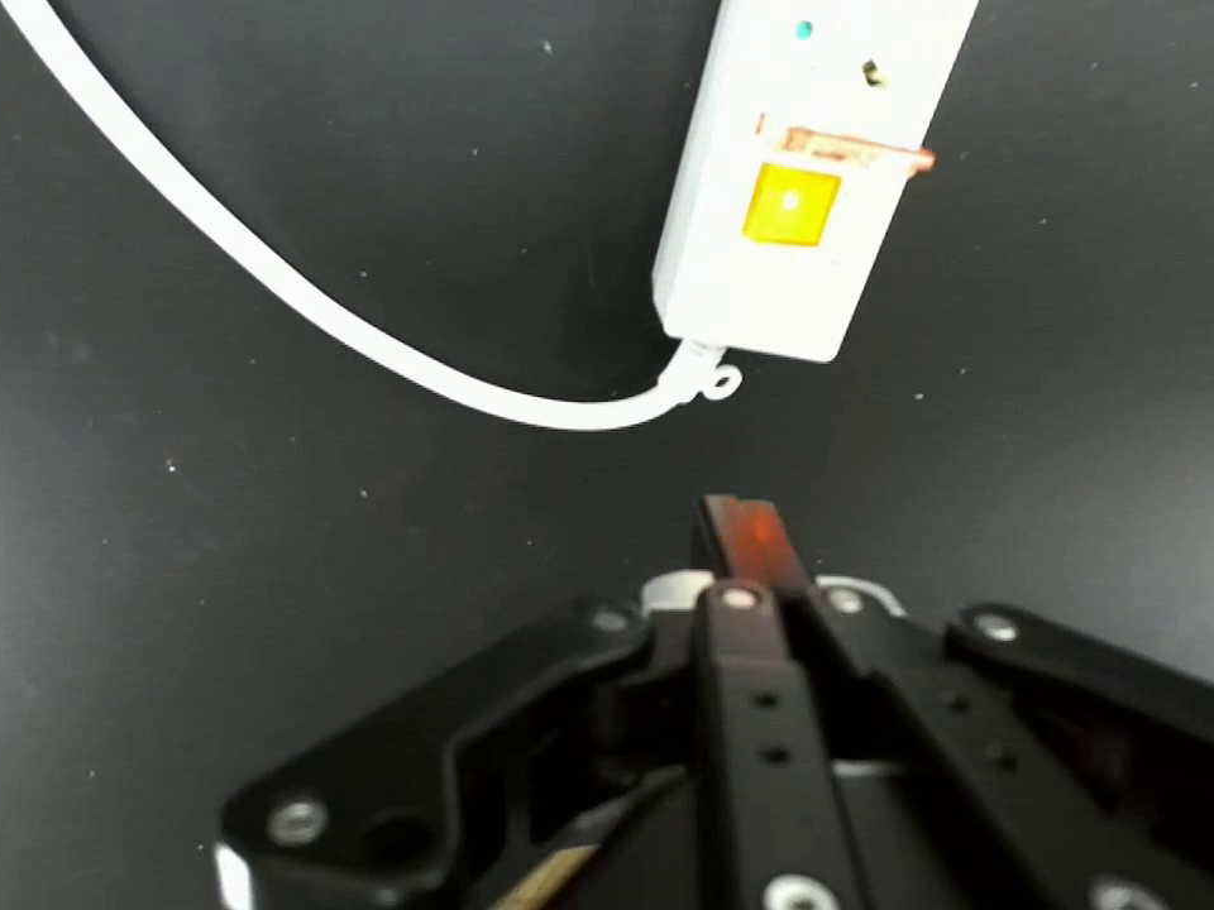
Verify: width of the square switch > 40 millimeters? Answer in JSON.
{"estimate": false}
